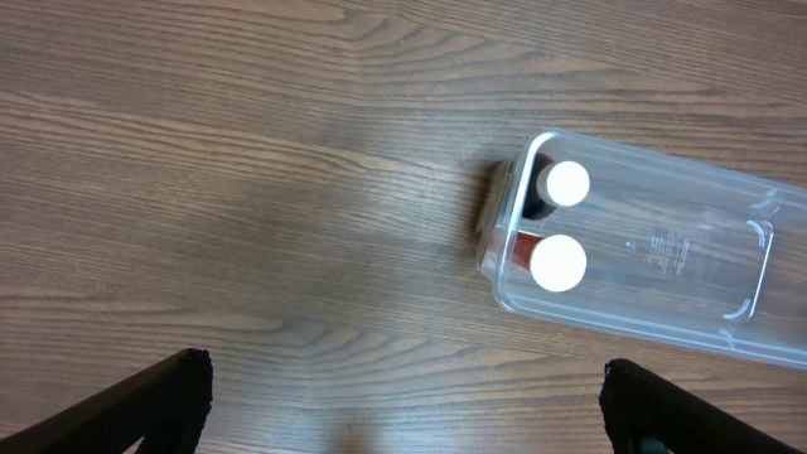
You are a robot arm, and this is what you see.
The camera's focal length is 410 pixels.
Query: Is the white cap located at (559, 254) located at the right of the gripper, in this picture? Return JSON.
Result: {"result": true}
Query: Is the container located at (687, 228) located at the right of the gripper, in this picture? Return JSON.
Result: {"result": true}
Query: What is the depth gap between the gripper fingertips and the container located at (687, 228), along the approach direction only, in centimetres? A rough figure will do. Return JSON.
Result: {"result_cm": 29}
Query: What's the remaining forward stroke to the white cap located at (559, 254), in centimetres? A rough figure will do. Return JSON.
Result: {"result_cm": 14}
